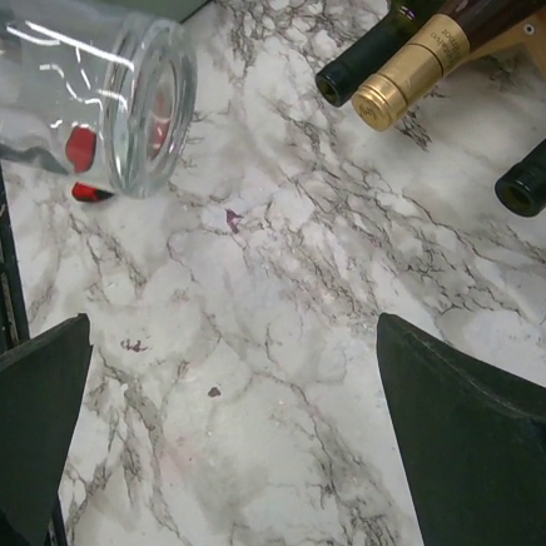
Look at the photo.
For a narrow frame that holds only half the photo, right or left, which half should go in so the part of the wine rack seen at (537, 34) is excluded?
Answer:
left
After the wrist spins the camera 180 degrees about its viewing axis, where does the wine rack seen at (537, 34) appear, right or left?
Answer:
left
